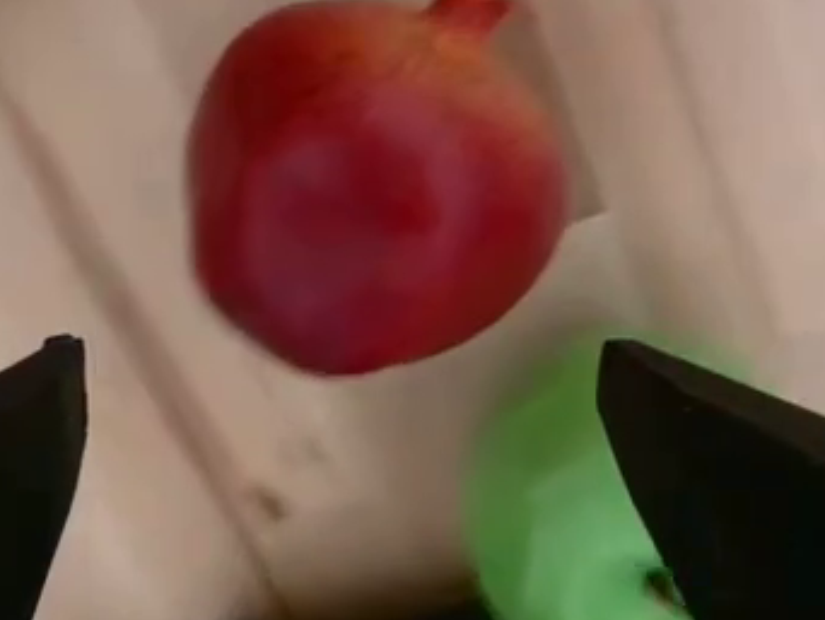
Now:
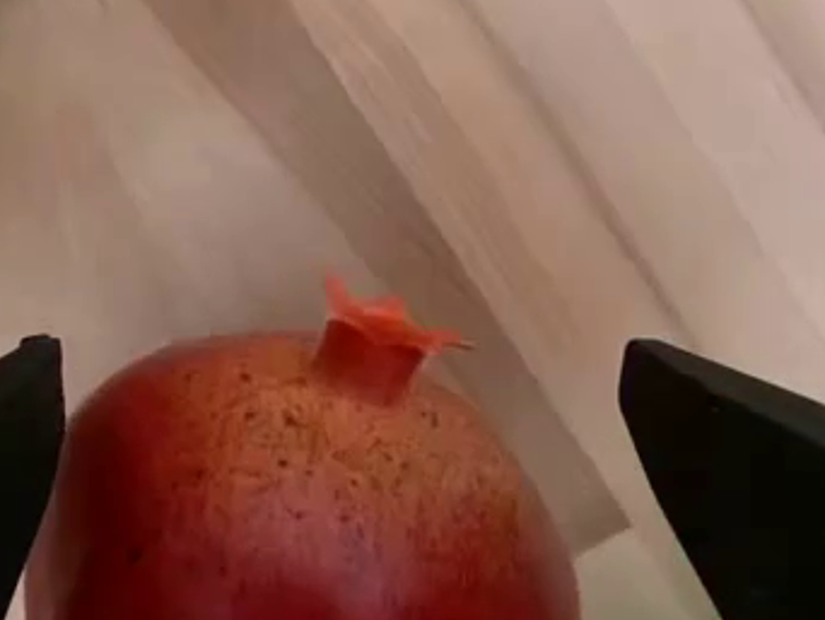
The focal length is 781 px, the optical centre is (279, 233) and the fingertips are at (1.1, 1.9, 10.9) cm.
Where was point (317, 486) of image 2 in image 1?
[429, 73]
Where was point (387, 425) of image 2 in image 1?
[473, 51]
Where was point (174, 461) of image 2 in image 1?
[335, 45]
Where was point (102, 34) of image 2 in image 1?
out of view
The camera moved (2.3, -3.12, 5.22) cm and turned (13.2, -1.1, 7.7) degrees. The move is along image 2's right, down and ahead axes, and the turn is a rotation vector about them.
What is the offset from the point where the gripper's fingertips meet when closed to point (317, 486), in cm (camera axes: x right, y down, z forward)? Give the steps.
In image 1: (429, 73)
Lens distortion: small
Without the rotation = (429, 73) rotated by (-13.2, 1.1, -7.7) degrees = (431, 235)
Disparity in y = 235 − 486 = -251 px
Pixels from centre = 235 − 233 = 2 px
Depth = (focal length × move down − pixels from centre × move ahead) ÷ disparity = (781 × (-3.12) − 2 × 5.22) ÷ (-251) = (-2436.72 − 10.44) ÷ (-251) = -2447.16 ÷ (-251) = 9.7 cm
Right of the camera = (x − centre x) × depth ÷ focal length = (317 − 279) × 9.7 ÷ 781 = 0.5 cm
Down from the camera = (y − centre y) × depth ÷ focal length = (486 − 233) × 9.7 ÷ 781 = 3.1 cm
From the fingertips = (right, down, depth) − fingertips = (0.5, 3.1, 9.7) − (1.1, 1.9, 10.9) = (-0.6, 1.2, -1.2) cm
If I closed now, would that point be between the fingertips? yes
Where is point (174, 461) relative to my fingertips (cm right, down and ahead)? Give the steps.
In image 1: (335, 45)
Lens distortion: small
Without the rotation = (335, 45) rotated by (-13.2, 1.1, -7.7) degrees = (335, 221)
Disparity in y = 221 − 461 = -240 px
Pixels from centre = 221 − 233 = -12 px
Depth = (focal length × move down − pixels from centre × move ahead) ÷ disparity = (781 × (-3.12) − (-12) × 5.22) ÷ (-240) = (-2436.72 − (-62.64)) ÷ (-240) = -2374.08 ÷ (-240) = 9.9 cm
Right of the camera = (x − centre x) × depth ÷ focal length = (174 − 279) × 9.9 ÷ 781 = -1.3 cm
Down from the camera = (y − centre y) × depth ÷ focal length = (461 − 233) × 9.9 ÷ 781 = 2.9 cm
From the fingertips = (right, down, depth) − fingertips = (-1.3, 2.9, 9.9) − (1.1, 1.9, 10.9) = (-2.4, 1.0, -1.0) cm
If I closed now, would that point be between the fingertips? maybe
